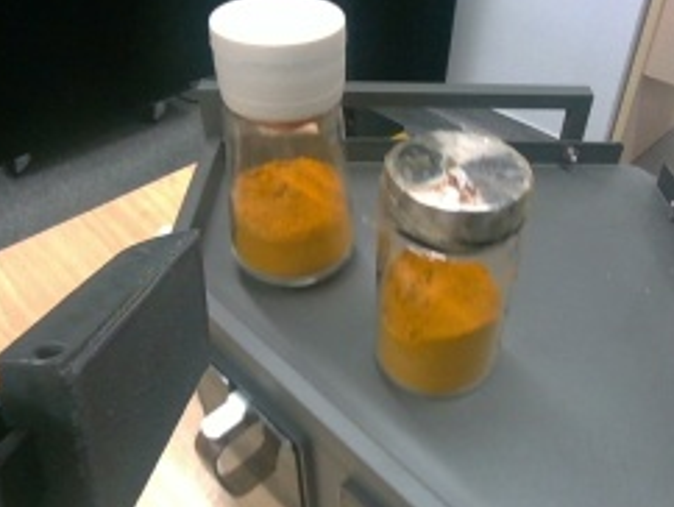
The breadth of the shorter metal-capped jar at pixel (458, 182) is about 55 millimeters.
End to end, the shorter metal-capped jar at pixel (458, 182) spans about 113 millimeters.
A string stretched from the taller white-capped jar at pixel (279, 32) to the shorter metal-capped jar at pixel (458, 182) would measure 96 millimeters.
